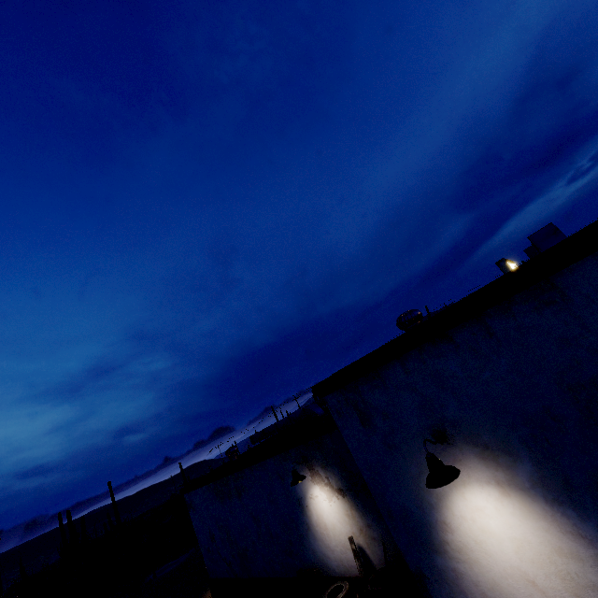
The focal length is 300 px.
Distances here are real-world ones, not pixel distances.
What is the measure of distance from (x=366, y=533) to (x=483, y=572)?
11.9ft

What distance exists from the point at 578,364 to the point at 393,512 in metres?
3.41

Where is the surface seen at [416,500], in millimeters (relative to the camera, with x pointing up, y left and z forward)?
(-3009, -1753, 4469)

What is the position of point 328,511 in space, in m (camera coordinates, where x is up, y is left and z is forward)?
(-5.43, -0.75, 7.64)

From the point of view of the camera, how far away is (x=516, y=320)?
139 inches

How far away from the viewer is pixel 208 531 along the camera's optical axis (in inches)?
456

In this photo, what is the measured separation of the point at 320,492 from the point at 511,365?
20.7ft

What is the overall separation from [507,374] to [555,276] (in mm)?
1245

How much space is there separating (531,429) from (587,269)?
190 cm

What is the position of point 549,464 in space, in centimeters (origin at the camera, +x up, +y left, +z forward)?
(-190, -287, 342)

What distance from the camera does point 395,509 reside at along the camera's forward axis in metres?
4.70

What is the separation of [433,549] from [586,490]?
226 cm

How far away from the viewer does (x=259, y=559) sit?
9.64 m

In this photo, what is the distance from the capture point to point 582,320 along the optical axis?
316cm

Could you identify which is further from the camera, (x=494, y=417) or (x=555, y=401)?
(x=494, y=417)

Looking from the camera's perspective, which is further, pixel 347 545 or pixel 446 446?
pixel 347 545

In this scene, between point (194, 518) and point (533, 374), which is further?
point (194, 518)

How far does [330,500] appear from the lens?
24.9ft

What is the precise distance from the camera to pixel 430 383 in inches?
166

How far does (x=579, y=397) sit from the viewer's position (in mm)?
3217

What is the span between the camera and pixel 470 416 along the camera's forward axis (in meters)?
3.92

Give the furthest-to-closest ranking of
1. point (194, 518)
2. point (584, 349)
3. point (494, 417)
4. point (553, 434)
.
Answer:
point (194, 518)
point (494, 417)
point (553, 434)
point (584, 349)

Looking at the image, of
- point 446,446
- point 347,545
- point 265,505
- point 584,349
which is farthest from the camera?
point 265,505
